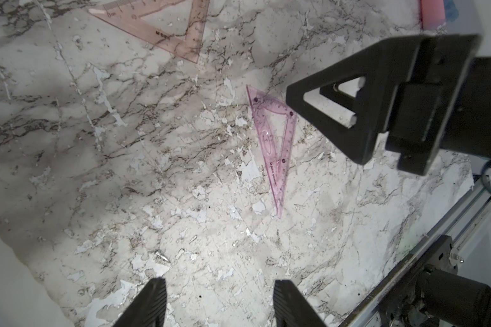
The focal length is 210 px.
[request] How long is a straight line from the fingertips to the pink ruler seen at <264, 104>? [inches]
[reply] 7.0 inches
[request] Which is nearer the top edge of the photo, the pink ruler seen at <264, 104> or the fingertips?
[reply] the pink ruler seen at <264, 104>
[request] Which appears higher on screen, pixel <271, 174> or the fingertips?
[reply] pixel <271, 174>
